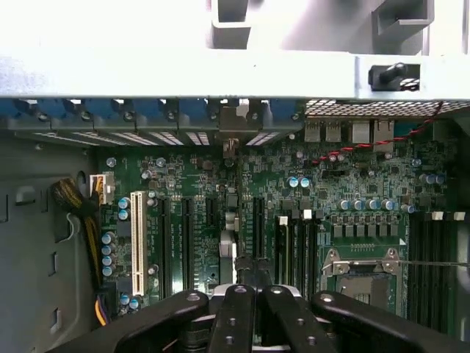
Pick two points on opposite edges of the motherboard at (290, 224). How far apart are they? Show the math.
Real span ~ 28.0 cm
Edges: (100, 223), (418, 226)
Span in the image = sqrt((418 - 100)**2 + (226 - 223)**2) = 318 px
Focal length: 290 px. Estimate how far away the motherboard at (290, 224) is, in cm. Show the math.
Depth = focal length * real span / span in the image = 290 * 28.0 / 318 = 25.5 cm
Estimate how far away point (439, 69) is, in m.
0.106
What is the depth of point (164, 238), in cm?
24.8
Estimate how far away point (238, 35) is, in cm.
23.8
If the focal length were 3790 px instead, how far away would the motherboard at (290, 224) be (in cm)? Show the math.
Depth = focal length * real span / span in the image = 3790 * 28.0 / 318 = 333.7 cm
